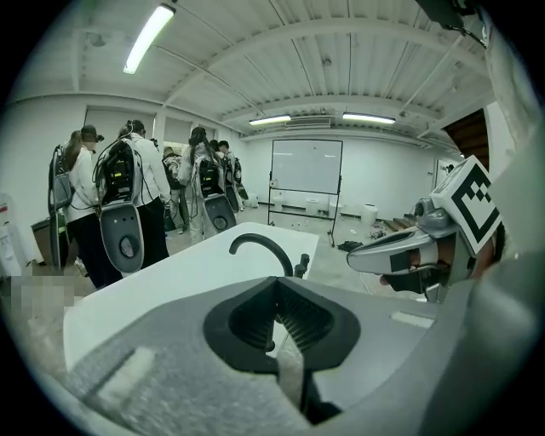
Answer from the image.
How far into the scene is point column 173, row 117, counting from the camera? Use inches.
79 inches
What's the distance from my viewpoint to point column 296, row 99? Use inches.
85 inches
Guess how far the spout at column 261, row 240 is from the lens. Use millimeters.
304 millimeters
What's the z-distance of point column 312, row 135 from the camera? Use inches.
132 inches
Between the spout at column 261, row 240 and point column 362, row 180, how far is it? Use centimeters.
405 centimeters
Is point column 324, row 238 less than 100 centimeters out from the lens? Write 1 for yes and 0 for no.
0
